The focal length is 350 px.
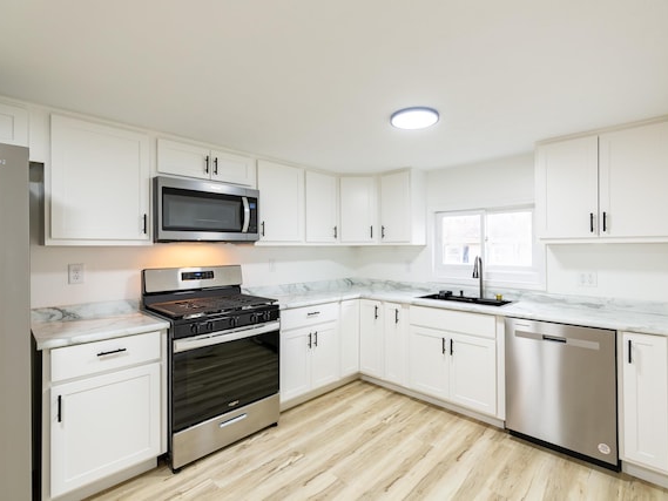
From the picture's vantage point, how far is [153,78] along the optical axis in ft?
5.77

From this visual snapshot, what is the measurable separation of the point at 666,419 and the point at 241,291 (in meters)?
3.08

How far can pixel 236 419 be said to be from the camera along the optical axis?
248cm

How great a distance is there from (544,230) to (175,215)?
2736mm

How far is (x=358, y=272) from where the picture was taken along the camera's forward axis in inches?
173

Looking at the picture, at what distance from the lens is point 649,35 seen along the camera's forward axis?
1.36 metres

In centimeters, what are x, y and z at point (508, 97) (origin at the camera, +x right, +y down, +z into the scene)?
(98, -86, 193)

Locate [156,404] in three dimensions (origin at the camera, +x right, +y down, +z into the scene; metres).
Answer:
(-1.09, 0.95, 2.18)

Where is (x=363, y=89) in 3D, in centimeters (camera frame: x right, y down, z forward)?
(16, -86, 186)

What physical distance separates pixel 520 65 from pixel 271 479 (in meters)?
2.63

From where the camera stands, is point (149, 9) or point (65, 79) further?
point (65, 79)

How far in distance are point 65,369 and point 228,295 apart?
4.30ft

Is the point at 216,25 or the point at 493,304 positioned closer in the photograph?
the point at 216,25

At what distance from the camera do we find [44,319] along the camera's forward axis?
7.40 ft

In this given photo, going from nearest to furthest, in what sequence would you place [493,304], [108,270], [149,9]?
[149,9]
[108,270]
[493,304]

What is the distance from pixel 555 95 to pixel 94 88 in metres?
2.49

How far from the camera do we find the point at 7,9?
1.28m

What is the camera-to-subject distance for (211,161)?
278 cm

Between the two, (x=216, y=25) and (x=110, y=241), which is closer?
(x=216, y=25)

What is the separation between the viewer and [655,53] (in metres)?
1.48

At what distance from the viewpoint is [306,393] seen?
3.16m

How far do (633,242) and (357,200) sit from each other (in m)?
2.41

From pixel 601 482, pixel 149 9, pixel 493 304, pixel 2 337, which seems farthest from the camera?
pixel 493 304
